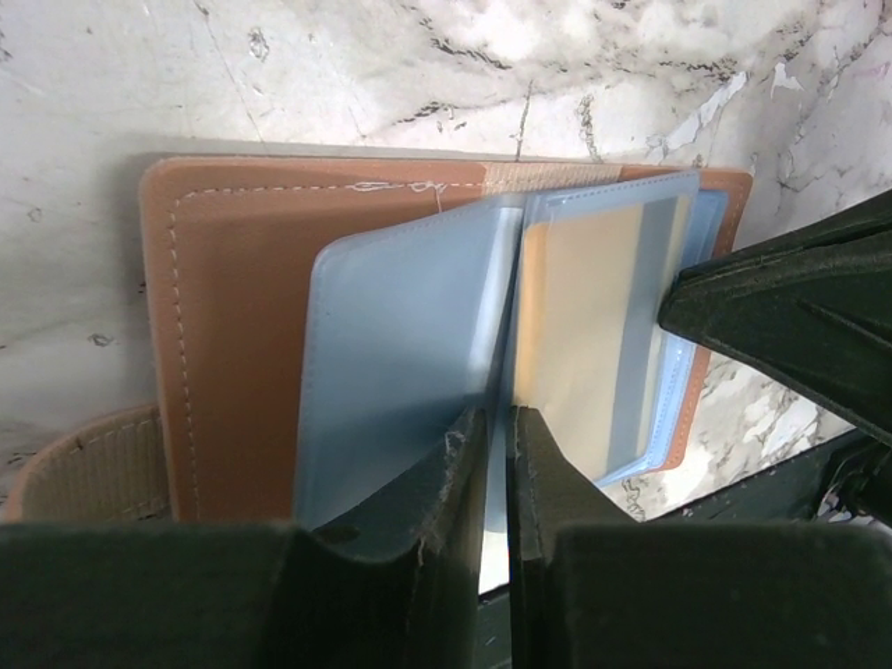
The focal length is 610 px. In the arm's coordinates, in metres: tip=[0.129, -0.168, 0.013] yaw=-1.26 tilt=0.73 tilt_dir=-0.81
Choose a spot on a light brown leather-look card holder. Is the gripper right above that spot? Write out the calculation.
Light brown leather-look card holder: at (243, 215)
Where the gripper would land: (482, 402)
Error right in the image ≈ -0.046 m
Error up in the image ≈ 0.062 m
Image right, in the arm's axes = (cos(yaw), sin(yaw)) = (cos(-1.26), sin(-1.26)) = (0.306, -0.952)
Image up, in the arm's axes = (-sin(yaw), cos(yaw)) = (0.952, 0.306)
Move = error right × image right + error up × image up = -0.046 × (0.306, -0.952) + 0.062 × (0.952, 0.306) = (0.045, 0.063) m
Goal = tip + move = (0.129, -0.168) + (0.045, 0.063) = (0.174, -0.105) m
Length of the move = √(0.045² + 0.063²) = 0.077 m
Lined up (within 0.02 m)? 0.077 ≥ 0.02, so no
